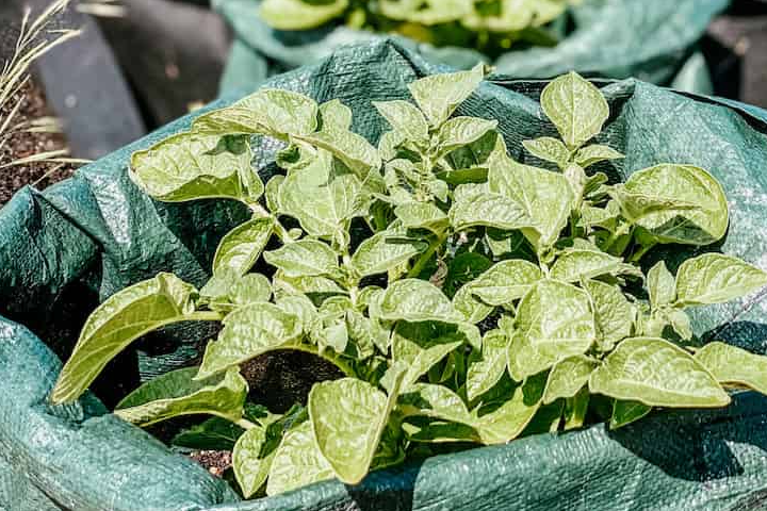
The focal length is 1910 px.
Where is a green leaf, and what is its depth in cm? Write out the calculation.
Position in the image: (121, 329)
Edges: (49, 397), (180, 279)
Size in pixels = √((180 - 49)² + (397 - 279)²) = 176 px
Real size ≈ 6.7 cm
Depth = focal length · real size / size in pixels = 1910 · 6.7 / 176 = 72.7 cm
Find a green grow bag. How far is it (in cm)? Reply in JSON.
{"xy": [587, 34], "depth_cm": 110.6}
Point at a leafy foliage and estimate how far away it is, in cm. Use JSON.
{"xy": [428, 282], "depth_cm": 77.0}
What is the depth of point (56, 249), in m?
0.80
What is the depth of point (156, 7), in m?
1.24
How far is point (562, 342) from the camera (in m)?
0.73
